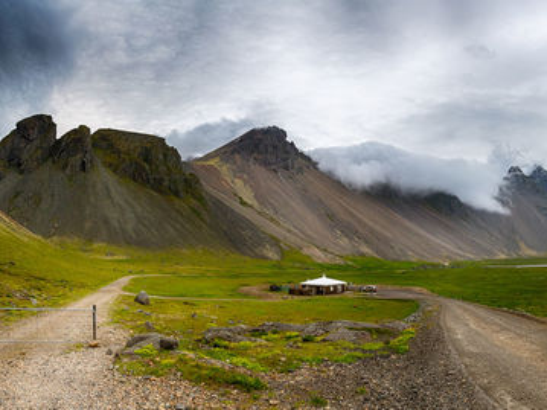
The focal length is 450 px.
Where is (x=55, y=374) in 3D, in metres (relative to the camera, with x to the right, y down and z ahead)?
(-9.19, 7.24, 20.59)

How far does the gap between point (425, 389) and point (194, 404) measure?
10.4m

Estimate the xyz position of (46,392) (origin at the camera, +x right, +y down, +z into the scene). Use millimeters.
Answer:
(-8385, 7024, 18063)

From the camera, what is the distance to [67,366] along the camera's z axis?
2205 cm

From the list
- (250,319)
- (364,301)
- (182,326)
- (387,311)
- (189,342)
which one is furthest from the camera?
(364,301)

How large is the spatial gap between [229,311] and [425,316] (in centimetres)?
2447

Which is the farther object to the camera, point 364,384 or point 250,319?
point 250,319

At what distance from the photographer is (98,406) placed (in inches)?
650

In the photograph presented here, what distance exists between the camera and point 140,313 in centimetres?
4679

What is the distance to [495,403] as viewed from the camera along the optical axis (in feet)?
57.7

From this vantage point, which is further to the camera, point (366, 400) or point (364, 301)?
point (364, 301)

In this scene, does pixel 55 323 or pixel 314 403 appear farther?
pixel 55 323

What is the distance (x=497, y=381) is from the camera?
20825 millimetres

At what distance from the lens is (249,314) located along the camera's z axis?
55459mm

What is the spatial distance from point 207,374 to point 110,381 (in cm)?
386

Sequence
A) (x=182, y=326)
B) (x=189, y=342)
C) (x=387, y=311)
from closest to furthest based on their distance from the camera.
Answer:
(x=189, y=342), (x=182, y=326), (x=387, y=311)

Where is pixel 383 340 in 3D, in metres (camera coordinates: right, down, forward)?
(8.95, 10.99, 36.00)

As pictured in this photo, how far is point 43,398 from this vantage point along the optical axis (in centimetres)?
1740

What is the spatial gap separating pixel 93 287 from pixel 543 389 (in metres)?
73.3

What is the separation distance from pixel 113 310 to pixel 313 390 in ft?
106

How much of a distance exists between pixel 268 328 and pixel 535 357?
22056 mm

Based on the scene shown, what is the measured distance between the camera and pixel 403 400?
61.6ft

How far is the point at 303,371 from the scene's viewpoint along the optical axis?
23880mm
